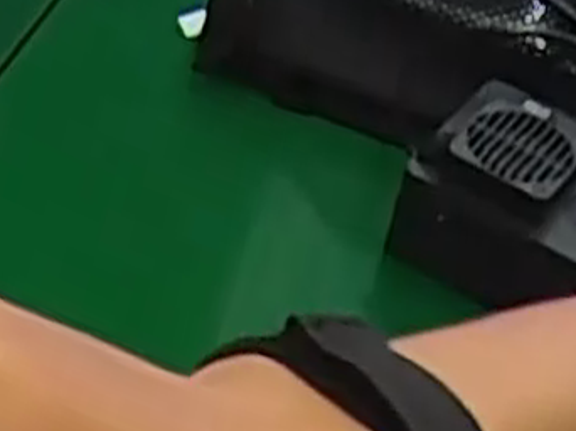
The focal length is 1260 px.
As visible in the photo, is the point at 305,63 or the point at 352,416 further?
the point at 305,63

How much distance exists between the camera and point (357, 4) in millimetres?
540

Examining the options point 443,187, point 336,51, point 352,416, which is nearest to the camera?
point 352,416

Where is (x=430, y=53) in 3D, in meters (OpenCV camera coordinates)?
(0.060, -0.069, 0.533)

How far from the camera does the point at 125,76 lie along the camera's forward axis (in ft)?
1.807

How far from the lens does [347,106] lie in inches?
21.45

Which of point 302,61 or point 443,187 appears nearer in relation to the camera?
point 443,187

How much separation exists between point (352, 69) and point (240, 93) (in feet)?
0.166

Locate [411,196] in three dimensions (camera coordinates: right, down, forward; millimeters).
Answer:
(45, -7, 463)

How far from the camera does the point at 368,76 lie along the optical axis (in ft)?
1.773

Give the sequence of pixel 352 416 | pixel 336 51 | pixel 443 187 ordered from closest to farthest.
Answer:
pixel 352 416 < pixel 443 187 < pixel 336 51

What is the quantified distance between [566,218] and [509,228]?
0.068 feet

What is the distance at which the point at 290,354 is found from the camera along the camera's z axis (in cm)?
24.8

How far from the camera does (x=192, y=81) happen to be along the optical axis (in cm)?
54.7

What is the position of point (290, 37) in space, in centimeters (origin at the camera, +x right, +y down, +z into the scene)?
(0.1, -7.7, 54.1)

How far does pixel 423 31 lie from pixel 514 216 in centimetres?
11.8

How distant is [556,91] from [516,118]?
0.044 m

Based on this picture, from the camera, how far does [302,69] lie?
543 millimetres

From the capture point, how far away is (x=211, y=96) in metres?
0.548

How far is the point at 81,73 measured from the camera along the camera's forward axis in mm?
555

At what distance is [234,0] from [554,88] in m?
0.139

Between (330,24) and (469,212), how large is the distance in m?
0.129
